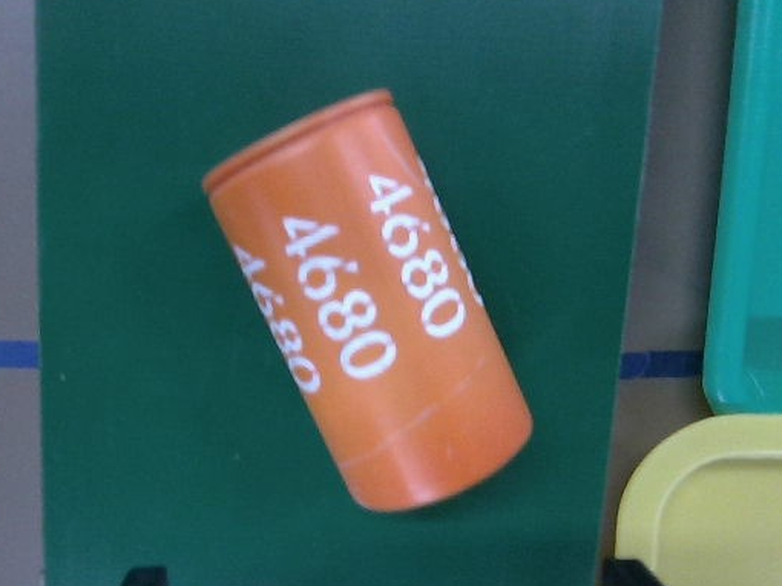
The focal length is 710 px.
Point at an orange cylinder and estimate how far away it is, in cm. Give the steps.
Position in the image: (327, 207)
Opposite edges: (289, 126), (460, 490)
Size in pixels = sqrt((460 - 289)**2 + (490 - 126)**2) = 402 px
Actual size ~ 8.6 cm
Distance from the camera = focal length * actual size / size in pixels = 710 * 8.6 / 402 = 15.2 cm
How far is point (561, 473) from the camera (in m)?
0.190
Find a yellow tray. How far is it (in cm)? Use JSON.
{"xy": [718, 506], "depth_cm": 26.4}
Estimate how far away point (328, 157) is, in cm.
14.5
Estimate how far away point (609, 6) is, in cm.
17.0
